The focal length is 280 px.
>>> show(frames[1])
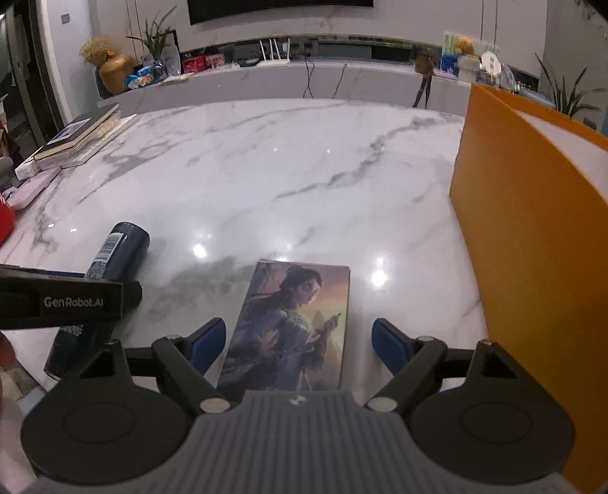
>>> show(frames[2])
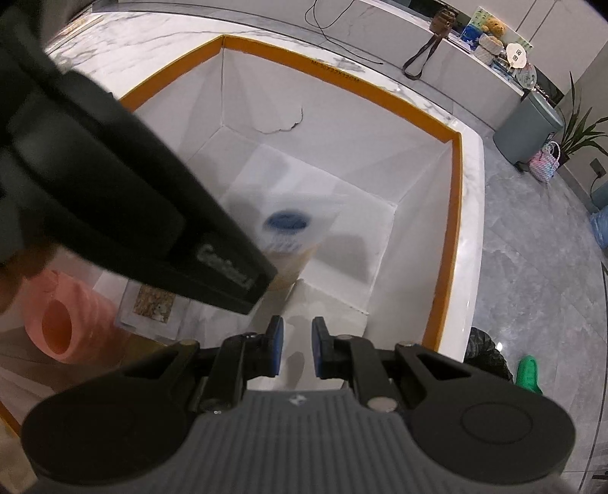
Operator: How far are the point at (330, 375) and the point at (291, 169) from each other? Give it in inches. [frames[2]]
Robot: 8.7
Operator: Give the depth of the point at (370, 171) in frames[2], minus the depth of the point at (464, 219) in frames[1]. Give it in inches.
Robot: 1.8
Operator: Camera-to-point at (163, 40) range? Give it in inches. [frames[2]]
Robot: 14.1
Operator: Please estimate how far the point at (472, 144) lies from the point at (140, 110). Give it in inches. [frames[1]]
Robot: 90.4
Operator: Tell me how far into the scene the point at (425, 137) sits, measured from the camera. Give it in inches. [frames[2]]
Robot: 7.8
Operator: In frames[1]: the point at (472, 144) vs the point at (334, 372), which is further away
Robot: point at (472, 144)
